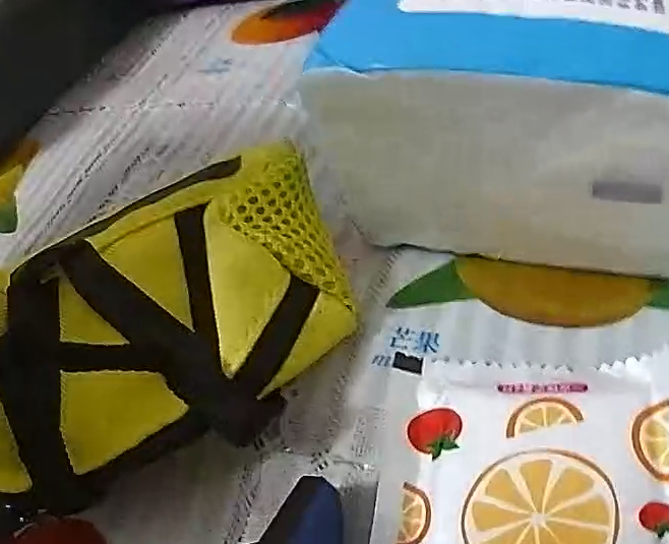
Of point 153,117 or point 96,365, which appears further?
point 153,117

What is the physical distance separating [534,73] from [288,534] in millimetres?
92

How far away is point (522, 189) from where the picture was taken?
13.0 cm

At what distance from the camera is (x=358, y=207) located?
154mm

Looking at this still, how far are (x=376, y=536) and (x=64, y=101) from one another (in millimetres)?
257

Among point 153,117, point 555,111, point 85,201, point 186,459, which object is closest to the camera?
point 555,111

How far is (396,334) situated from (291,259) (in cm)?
3.0

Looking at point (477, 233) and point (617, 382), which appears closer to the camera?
point (617, 382)

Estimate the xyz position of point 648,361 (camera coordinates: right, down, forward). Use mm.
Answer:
(67, 19, 121)

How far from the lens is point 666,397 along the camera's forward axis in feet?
0.37

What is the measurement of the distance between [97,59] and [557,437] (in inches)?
11.39

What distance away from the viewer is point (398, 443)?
128mm

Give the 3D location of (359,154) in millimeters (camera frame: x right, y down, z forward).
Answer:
(5, -26, 139)

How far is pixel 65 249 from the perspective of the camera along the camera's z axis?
0.15m

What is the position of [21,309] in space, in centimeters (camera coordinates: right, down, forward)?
(-8.0, 0.7, 14.4)

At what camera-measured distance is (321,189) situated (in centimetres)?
18.6

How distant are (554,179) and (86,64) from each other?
0.26 metres

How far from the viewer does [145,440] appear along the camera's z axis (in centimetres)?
12.7

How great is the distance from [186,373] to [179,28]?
225 millimetres

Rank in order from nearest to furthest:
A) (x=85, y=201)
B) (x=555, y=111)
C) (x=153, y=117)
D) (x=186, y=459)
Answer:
1. (x=555, y=111)
2. (x=186, y=459)
3. (x=85, y=201)
4. (x=153, y=117)

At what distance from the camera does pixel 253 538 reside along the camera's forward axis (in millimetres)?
123

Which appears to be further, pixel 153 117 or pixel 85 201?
pixel 153 117

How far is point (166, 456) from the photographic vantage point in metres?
0.14
